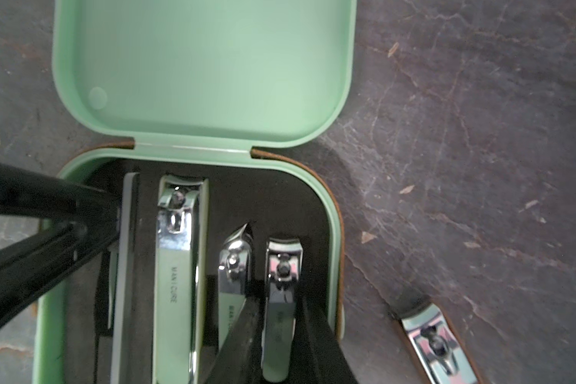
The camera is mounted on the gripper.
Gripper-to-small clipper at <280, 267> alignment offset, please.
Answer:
Left by 0.0 inches / up by 0.6 inches.
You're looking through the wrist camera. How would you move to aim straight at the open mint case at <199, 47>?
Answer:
Left by 1.4 inches / up by 3.3 inches.
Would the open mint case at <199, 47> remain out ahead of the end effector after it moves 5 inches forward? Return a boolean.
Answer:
False
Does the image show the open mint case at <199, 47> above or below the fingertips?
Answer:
Above.
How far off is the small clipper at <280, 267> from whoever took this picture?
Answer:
3.8 inches.
